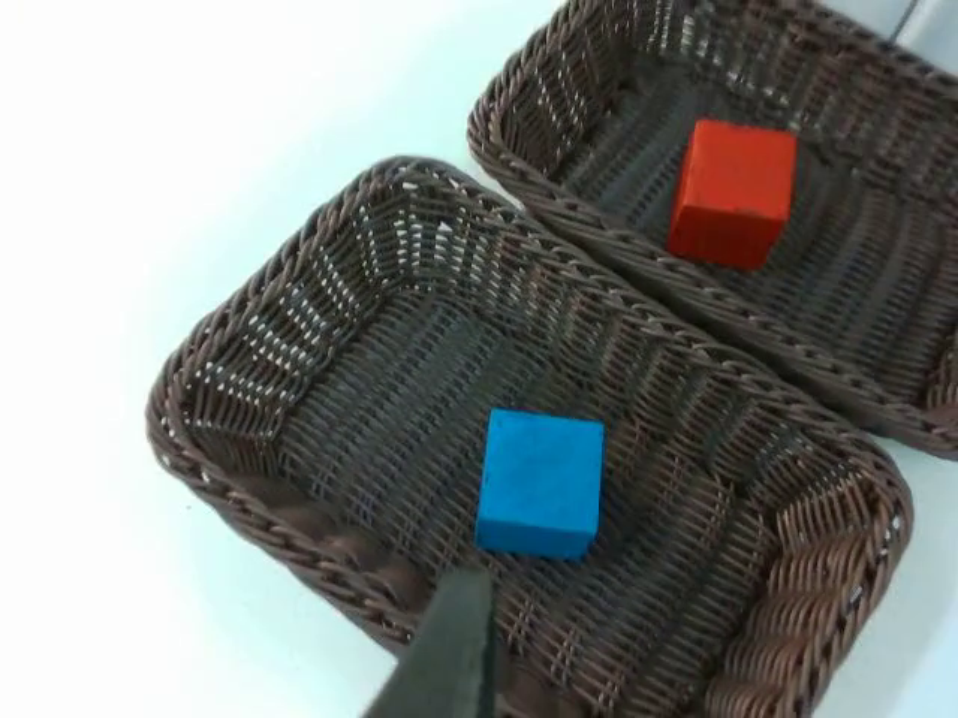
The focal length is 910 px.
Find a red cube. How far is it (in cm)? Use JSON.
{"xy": [734, 198], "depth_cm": 43.3}
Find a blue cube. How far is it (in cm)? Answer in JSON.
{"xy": [541, 492], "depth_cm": 37.5}
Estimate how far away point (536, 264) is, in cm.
43.1
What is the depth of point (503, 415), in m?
0.389
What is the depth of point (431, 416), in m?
0.441
